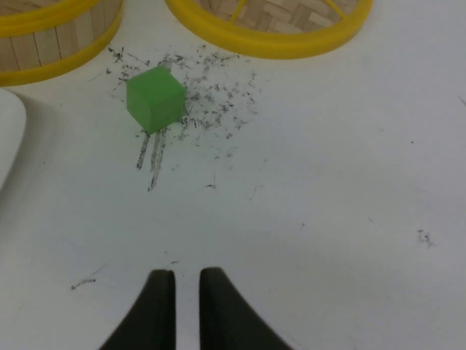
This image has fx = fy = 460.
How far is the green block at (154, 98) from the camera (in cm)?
37.4
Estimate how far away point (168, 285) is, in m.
0.104
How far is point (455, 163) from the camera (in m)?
0.371
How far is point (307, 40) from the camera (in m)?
0.419
